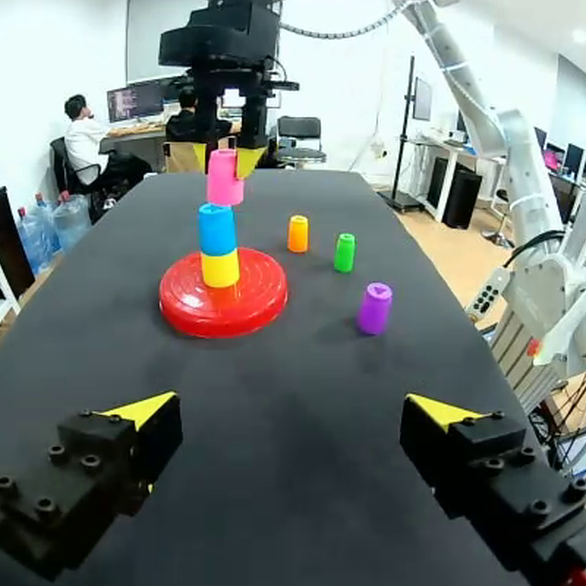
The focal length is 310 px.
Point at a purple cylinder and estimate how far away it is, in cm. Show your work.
Pixel: (374, 308)
Endpoints: (368, 335), (380, 283)
Apparent span = √((380 − 368)² + (335 − 283)²) = 53 px
Actual span ≈ 6.3 cm
Distance = focal length × actual span ÷ apparent span = 310 × 6.3 ÷ 53 = 36.8 cm
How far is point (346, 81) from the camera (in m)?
2.736
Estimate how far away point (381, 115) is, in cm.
293.1
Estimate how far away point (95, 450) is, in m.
0.061
